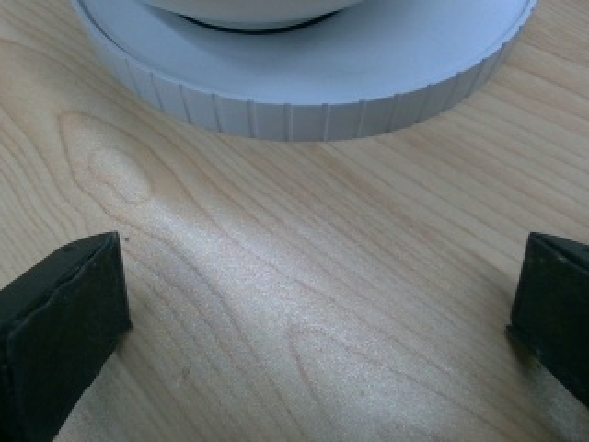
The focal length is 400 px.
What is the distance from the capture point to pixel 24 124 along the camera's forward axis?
4.75 inches

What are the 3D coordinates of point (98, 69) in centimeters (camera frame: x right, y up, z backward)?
(-6.6, 5.1, -13.2)

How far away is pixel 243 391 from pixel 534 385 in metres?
0.065

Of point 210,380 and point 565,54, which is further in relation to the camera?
point 565,54

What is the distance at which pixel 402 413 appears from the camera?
0.284ft

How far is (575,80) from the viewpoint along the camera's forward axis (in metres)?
0.133

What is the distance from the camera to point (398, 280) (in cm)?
10.0

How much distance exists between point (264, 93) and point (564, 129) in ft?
0.301

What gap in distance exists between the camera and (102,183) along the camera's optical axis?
11.1 centimetres

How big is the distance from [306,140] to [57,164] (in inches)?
2.86

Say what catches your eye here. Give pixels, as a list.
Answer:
- bowl (251, 10)

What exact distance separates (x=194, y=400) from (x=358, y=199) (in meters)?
0.064

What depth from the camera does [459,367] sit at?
9.1 cm

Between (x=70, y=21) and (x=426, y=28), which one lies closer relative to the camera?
(x=426, y=28)

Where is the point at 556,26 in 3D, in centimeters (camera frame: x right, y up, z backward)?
(9.4, 7.0, -14.4)

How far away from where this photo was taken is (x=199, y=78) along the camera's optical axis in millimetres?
113

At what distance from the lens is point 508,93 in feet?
0.424

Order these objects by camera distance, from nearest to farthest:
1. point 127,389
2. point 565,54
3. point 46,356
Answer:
1. point 46,356
2. point 127,389
3. point 565,54
